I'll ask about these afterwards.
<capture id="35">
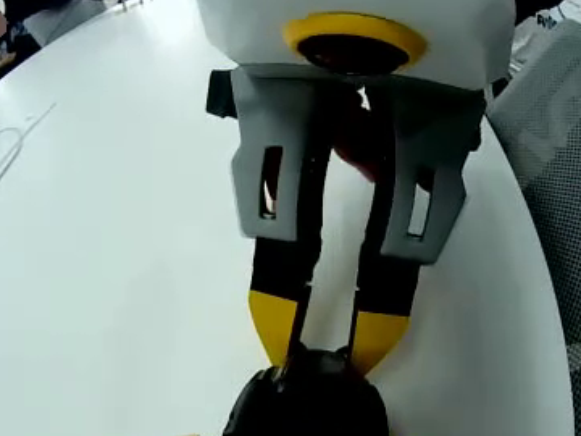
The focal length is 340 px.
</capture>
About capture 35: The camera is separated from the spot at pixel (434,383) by 15.3 cm.
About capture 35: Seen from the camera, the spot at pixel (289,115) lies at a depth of 12.3 cm.
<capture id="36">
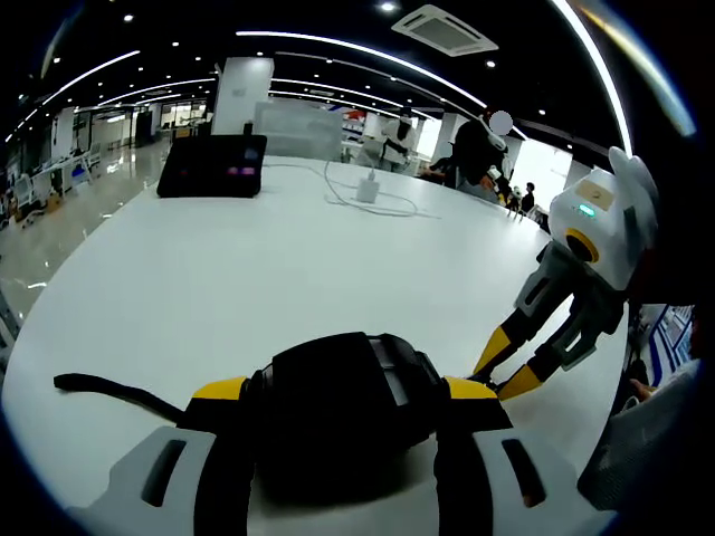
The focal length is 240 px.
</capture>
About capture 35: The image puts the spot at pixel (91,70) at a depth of 51.8 cm.
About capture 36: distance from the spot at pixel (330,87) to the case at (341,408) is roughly 707.1 cm
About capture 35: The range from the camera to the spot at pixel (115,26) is 79.0 cm.
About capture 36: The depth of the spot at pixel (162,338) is 13.9 cm.
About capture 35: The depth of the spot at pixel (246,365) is 16.5 cm.
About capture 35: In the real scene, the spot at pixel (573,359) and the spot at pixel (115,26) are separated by 115.5 cm, point to point.
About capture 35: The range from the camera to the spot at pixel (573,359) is 16.5 cm.
